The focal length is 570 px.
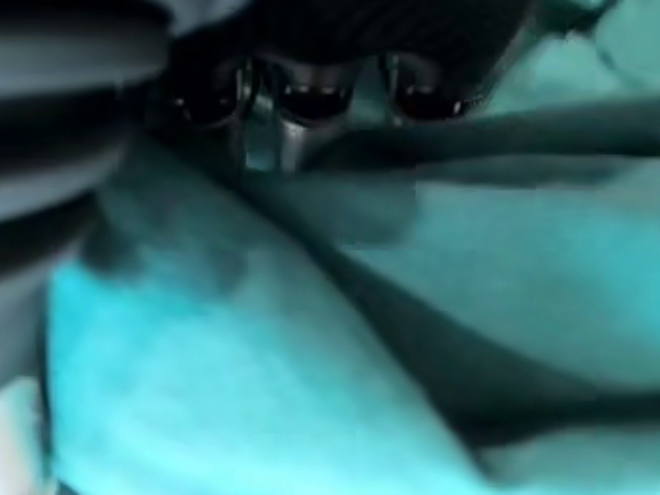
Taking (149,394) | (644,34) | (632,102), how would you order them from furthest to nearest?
(644,34) → (632,102) → (149,394)

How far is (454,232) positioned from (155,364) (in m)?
0.05

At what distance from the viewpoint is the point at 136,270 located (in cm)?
7.2

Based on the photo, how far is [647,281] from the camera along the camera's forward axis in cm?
8.5

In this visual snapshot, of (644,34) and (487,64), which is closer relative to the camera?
(487,64)

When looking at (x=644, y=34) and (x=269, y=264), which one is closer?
(x=269, y=264)

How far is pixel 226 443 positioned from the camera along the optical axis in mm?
74

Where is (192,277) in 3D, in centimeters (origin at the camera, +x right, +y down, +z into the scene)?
(-1.8, 0.4, 7.3)

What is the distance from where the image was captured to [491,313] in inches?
3.37

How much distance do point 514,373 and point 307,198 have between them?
0.04 m

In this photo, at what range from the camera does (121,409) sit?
2.93 inches

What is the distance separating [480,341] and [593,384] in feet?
0.05

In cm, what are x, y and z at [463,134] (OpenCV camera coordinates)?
(2.3, -2.0, 11.0)

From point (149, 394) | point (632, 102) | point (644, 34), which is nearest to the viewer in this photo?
point (149, 394)

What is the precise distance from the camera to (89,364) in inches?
2.98

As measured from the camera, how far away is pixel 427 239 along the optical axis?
8.6 cm

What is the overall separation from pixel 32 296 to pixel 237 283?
0.03m

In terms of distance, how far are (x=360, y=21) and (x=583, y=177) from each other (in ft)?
0.14

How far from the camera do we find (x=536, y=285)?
8.5 centimetres

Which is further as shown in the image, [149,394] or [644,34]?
[644,34]

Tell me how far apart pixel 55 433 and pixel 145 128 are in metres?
0.05

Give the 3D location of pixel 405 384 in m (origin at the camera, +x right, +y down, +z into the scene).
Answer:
(0.010, 0.018, 0.077)

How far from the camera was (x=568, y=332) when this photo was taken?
0.281 feet
